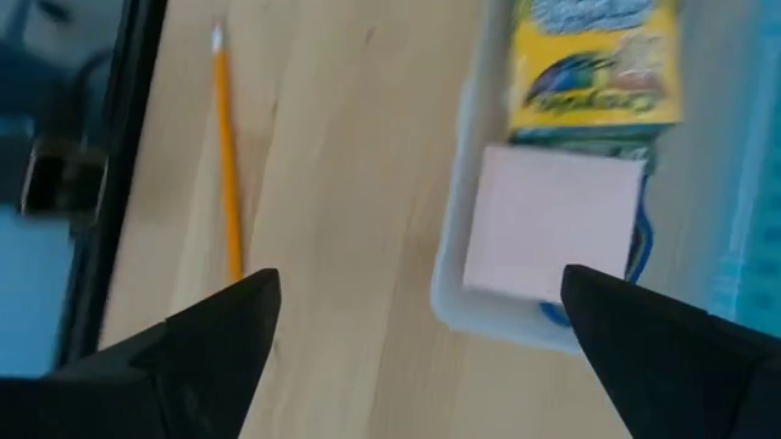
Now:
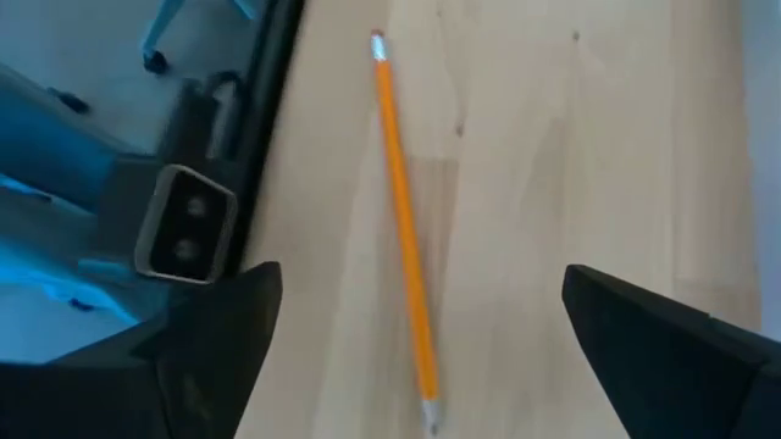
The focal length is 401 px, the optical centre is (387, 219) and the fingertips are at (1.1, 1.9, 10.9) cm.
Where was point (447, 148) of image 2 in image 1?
[265, 121]
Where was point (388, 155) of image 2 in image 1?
[221, 135]
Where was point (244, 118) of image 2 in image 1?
[119, 91]
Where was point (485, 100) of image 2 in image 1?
[295, 85]
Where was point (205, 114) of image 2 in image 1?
[77, 98]
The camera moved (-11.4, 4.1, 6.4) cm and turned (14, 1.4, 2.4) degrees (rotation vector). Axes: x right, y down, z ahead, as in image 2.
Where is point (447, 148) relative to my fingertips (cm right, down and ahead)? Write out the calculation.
Same point in image 1: (265, 121)
Lens distortion: small
Corrected for the turn = (265, 121) rotated by (-14, -1.4, -2.4) degrees = (256, 226)
Disparity in x = 256 - 447 = -191 px
Pixels from centre = 256 - 387 = -131 px
Depth = (focal length * move right - pixels from centre * move ahead) / disparity = (401 * (-11.4) - (-131) * 6.4) / (-191) = (-4571.4 - (-838.4)) / (-191) = -3733 / (-191) = 19.5 cm
Right of the camera = (x - centre x) * depth / focal length = (447 - 387) * 19.5 / 401 = 2.9 cm
Down from the camera = (y - centre y) * depth / focal length = (148 - 219) * 19.5 / 401 = -3.5 cm
From the fingertips = (right, down, depth) - fingertips = (2.9, -3.5, 19.5) - (1.1, 1.9, 10.9) = (1.8, -5.4, 8.6) cm
Would closing now pinch that exact spot? no
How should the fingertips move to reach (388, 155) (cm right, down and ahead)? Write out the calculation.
Same point in image 1: (221, 135)
Lens distortion: small
Corrected for the turn = (221, 135) rotated by (-14, -1.4, -2.4) degrees = (211, 241)
Disparity in x = 211 - 388 = -177 px
Pixels from centre = 211 - 387 = -176 px
Depth = (focal length * move right - pixels from centre * move ahead) / disparity = (401 * (-11.4) - (-176) * 6.4) / (-177) = (-4571.4 - (-1126.4)) / (-177) = -3445 / (-177) = 19.5 cm
Right of the camera = (x - centre x) * depth / focal length = (388 - 387) * 19.5 / 401 = 0.0 cm
Down from the camera = (y - centre y) * depth / focal length = (155 - 219) * 19.5 / 401 = -3.1 cm
From the fingertips = (right, down, depth) - fingertips = (0.0, -3.1, 19.5) - (1.1, 1.9, 10.9) = (-1.1, -5.0, 8.6) cm
Would closing now pinch that exact spot? no
